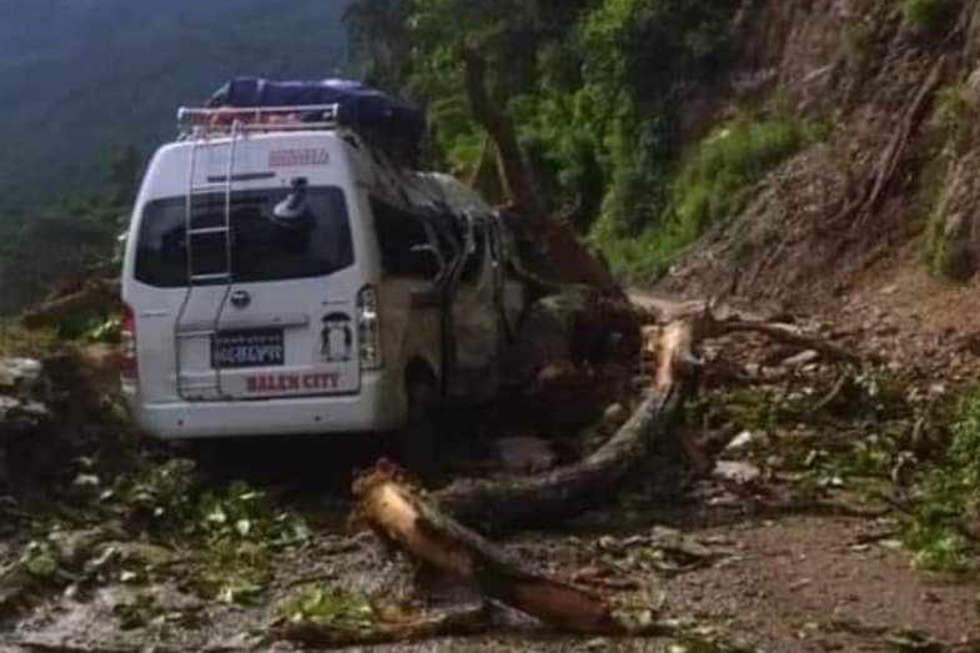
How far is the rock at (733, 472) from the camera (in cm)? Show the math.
Endpoints: (711, 471), (761, 474)
Physical size ≈ 29.2 cm
Apparent size = √((761 − 711)² + (474 − 471)²) = 50 px
Focal length ≈ 1760 px
Depth = focal length × physical size ÷ apparent size = 1760 × 29.2 ÷ 50 = 1027.8 cm
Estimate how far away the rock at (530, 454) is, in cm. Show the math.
Endpoints: (497, 454), (557, 455)
Physical size ≈ 38.4 cm
Apparent size = √((557 − 497)² + (455 − 454)²) = 60 px
Depth = focal length × physical size ÷ apparent size = 1760 × 38.4 ÷ 60 = 1126.4 cm
